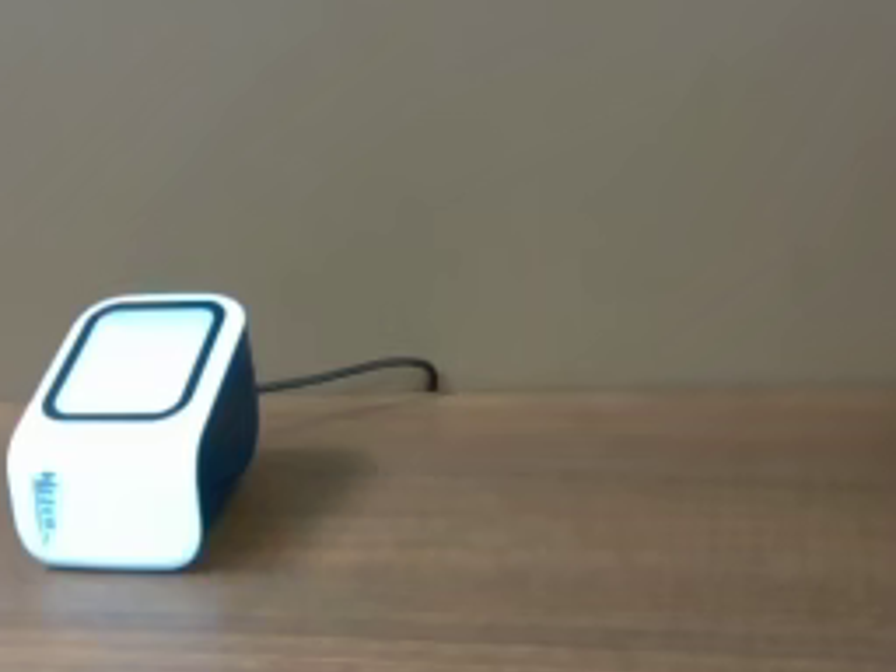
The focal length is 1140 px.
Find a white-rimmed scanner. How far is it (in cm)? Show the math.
Pixel: (134, 435)
Edge pixels: (15, 432), (257, 432)
Size in pixels = 257 - 15 = 242 px
True size ≈ 10.9 cm
Depth = focal length · true size / size in pixels = 1140 · 10.9 / 242 = 51.3 cm
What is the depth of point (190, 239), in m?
0.63
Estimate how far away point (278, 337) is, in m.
0.64
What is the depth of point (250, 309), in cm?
63.9
